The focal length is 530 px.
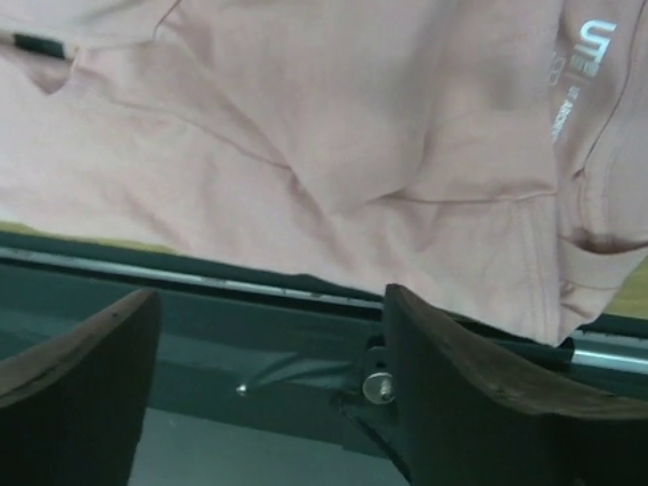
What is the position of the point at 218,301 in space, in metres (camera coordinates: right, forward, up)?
(-0.065, 0.320, -0.036)

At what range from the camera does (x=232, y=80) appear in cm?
24.0

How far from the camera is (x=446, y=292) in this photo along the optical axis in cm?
27.4

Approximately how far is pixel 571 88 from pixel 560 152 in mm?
29

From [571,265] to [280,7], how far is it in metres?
0.180

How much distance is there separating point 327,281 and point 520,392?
0.738 ft

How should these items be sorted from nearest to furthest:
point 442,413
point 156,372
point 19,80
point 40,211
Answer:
point 442,413 → point 19,80 → point 40,211 → point 156,372

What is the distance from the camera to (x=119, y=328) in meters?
0.110

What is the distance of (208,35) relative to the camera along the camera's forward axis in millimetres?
230

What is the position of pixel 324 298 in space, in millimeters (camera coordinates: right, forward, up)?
(0, 311, -33)

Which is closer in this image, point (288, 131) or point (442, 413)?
point (442, 413)

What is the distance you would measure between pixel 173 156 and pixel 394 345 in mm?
177

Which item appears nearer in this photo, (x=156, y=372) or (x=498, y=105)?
(x=498, y=105)

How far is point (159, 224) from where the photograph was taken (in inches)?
11.66

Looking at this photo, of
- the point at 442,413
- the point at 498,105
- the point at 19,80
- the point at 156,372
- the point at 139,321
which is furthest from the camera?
the point at 156,372

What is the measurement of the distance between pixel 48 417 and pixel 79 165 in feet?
0.766

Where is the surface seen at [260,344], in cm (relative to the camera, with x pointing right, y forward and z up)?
(-4.1, 33.5, -6.4)

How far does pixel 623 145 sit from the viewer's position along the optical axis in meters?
0.226

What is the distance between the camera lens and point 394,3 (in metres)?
0.210

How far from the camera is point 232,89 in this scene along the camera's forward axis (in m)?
0.243

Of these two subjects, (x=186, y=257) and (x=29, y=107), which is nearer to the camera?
(x=29, y=107)

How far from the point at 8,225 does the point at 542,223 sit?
31.2cm

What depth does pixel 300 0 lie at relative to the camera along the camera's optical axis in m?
0.215
